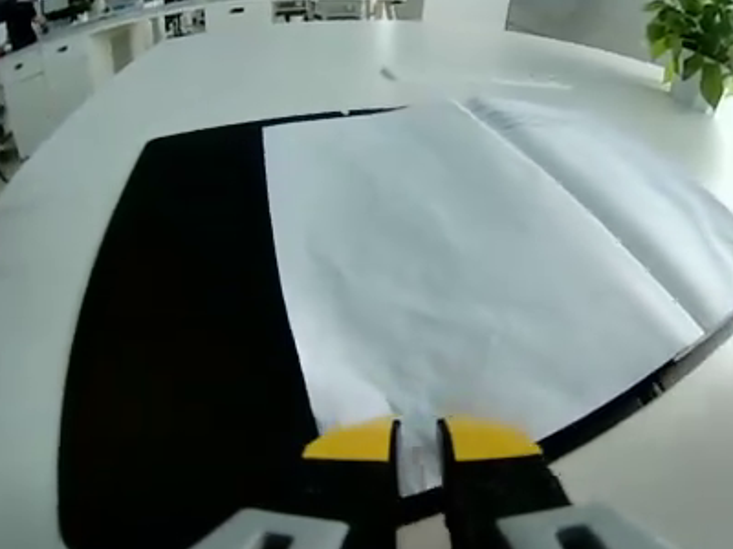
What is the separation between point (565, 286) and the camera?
0.551 ft

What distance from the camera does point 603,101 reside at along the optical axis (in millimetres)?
443

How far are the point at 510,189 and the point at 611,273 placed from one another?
0.280ft

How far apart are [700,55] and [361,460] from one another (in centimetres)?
90.5

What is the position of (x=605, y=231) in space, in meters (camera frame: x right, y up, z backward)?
(0.140, 0.023, -0.195)

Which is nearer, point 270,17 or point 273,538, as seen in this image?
point 273,538

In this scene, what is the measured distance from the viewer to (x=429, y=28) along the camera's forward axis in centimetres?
78.9

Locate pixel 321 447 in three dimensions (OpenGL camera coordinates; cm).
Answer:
(-1.3, -4.6, -9.5)

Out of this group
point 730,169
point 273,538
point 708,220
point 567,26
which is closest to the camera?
point 273,538

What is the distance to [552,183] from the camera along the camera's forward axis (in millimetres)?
231

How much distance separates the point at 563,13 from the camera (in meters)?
2.362

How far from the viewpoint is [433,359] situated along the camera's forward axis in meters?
0.146

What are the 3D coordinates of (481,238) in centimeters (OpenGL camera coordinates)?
(5.9, 1.8, -19.4)

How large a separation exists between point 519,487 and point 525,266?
0.415 feet

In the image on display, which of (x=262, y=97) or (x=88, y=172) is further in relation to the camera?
(x=262, y=97)

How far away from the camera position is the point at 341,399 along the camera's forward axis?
0.442 ft

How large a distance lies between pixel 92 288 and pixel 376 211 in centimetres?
16.7

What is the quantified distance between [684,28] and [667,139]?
0.450 meters

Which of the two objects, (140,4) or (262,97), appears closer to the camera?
(262,97)

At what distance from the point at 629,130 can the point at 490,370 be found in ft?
1.330

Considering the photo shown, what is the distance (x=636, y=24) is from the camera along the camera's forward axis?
1.788 m

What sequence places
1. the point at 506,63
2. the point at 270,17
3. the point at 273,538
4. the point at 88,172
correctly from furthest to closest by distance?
the point at 270,17, the point at 506,63, the point at 88,172, the point at 273,538

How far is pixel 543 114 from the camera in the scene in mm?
331
